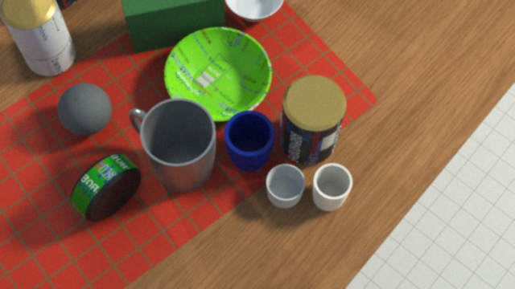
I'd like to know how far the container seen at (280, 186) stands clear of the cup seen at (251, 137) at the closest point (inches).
approximately 0.6 inches
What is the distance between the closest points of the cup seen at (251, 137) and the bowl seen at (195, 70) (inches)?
approximately 0.4 inches
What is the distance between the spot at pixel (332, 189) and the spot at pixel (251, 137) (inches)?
approximately 4.8 inches
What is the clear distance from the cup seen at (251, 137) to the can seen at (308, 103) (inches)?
approximately 0.4 inches
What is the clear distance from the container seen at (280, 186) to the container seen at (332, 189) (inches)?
approximately 0.4 inches
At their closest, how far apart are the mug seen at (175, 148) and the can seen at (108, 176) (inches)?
approximately 0.6 inches
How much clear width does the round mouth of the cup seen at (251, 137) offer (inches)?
approximately 2.0 inches
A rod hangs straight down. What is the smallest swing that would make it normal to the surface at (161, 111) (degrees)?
approximately 89 deg
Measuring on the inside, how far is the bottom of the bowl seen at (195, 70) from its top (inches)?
approximately 1.3 inches
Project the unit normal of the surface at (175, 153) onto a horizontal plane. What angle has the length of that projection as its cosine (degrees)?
approximately 90 deg
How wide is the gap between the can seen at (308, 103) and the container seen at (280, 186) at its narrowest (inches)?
approximately 0.7 inches
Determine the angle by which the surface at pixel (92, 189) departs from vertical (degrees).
approximately 66 deg
